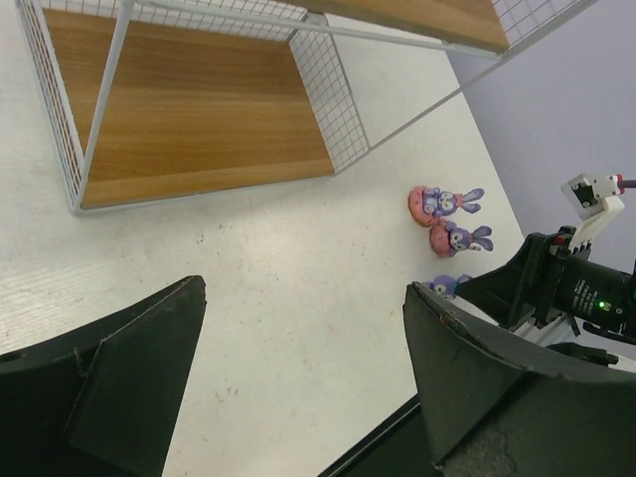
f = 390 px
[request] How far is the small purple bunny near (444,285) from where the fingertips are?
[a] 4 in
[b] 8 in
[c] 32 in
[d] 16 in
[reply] [d] 16 in
